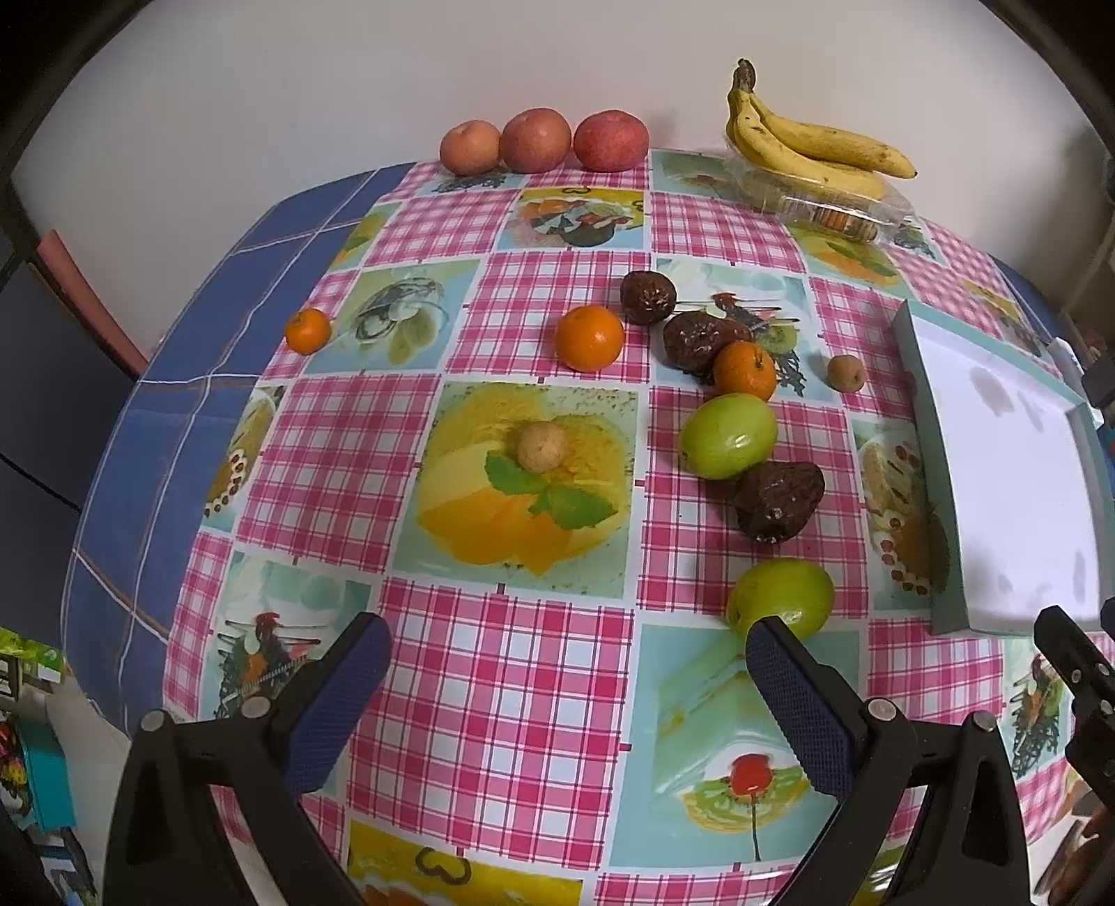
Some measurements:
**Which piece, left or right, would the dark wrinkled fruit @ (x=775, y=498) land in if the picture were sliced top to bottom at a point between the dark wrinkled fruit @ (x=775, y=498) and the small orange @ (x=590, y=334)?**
right

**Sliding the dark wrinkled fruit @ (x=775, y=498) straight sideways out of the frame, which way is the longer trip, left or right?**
left

